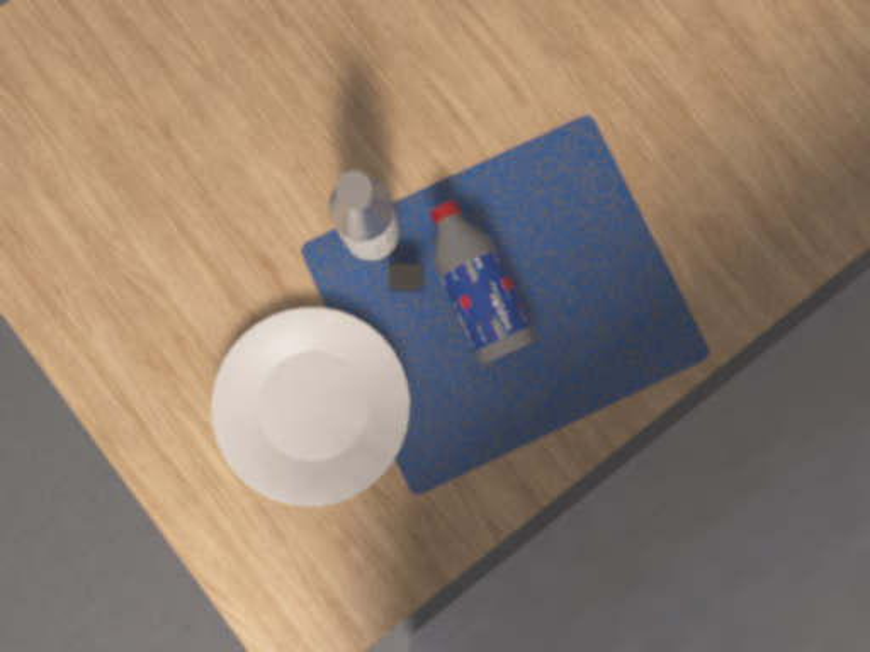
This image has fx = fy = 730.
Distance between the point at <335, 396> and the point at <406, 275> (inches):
5.8
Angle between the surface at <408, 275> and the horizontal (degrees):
0
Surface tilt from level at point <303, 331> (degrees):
23
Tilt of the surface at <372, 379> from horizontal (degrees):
22
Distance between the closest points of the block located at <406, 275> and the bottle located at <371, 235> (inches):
0.5
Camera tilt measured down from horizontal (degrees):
85
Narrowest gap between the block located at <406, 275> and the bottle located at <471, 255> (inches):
0.4
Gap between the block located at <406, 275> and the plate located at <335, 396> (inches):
1.7
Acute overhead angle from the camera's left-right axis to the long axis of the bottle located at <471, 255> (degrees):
66
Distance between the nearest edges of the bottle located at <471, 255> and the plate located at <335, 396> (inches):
2.9
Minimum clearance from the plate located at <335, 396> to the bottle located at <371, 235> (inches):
2.4
